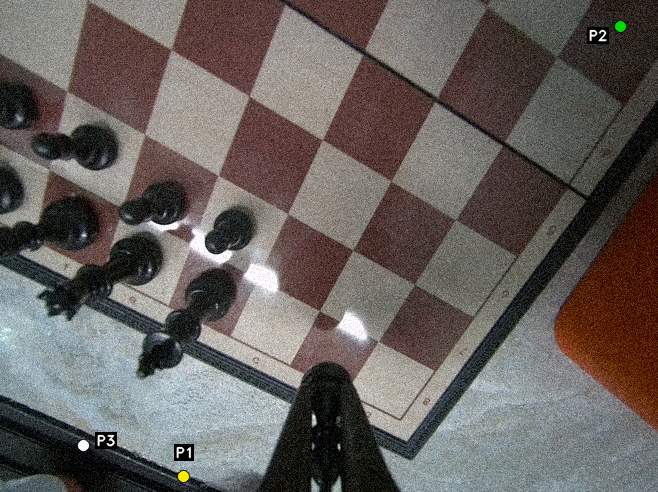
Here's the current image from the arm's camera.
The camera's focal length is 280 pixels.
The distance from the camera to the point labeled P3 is 16.7 cm.
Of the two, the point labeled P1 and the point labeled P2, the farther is the point labeled P1.
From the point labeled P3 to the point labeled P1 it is 6.2 cm.
